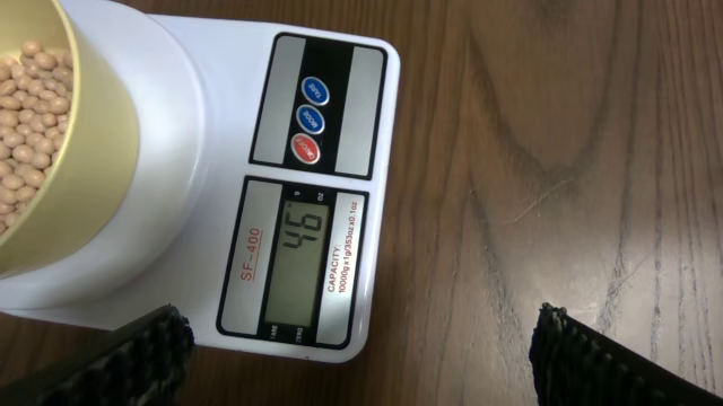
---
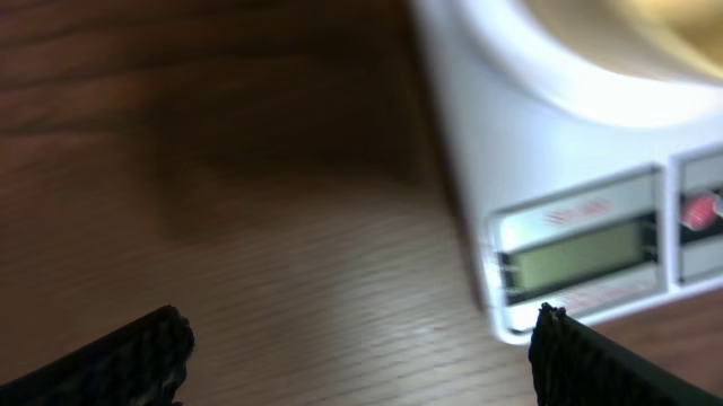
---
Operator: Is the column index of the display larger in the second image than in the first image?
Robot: Yes
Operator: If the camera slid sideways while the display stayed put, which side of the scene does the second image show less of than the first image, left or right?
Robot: Right
